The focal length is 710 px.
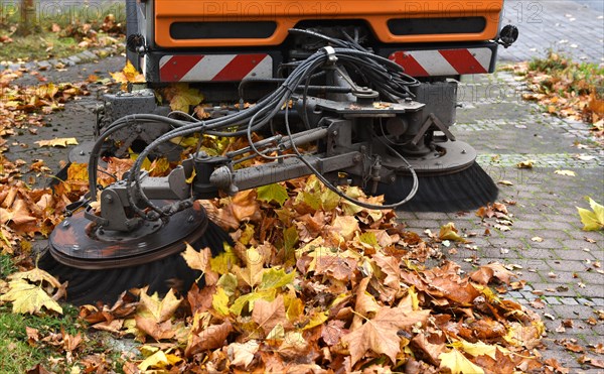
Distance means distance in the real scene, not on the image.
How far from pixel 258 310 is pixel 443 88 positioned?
7.67 ft

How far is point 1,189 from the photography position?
4.52 m

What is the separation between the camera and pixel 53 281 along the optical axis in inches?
131

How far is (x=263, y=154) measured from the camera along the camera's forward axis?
3.39m

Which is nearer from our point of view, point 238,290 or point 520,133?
point 238,290

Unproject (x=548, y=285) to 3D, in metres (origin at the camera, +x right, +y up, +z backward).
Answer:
(1.32, -0.53, -3.80)

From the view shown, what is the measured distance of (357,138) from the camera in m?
4.07

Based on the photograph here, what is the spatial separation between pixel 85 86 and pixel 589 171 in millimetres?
5436

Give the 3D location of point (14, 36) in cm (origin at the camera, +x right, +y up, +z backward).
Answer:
(-414, 216, -1017)

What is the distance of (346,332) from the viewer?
112 inches

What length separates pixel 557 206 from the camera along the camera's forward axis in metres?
4.93

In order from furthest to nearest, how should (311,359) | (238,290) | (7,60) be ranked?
(7,60)
(238,290)
(311,359)

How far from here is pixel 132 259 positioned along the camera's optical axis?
3260mm

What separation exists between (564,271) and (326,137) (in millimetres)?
1544

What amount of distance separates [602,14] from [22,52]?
10592mm

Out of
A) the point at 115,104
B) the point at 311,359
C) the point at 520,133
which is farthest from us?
the point at 520,133

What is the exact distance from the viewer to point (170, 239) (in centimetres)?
336

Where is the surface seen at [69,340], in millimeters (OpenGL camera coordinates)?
(-978, -645, -2977)

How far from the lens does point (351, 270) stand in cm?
316

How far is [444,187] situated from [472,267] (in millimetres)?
921

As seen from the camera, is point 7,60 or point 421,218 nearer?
point 421,218

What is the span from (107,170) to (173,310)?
150 cm

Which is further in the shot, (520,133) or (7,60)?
(7,60)
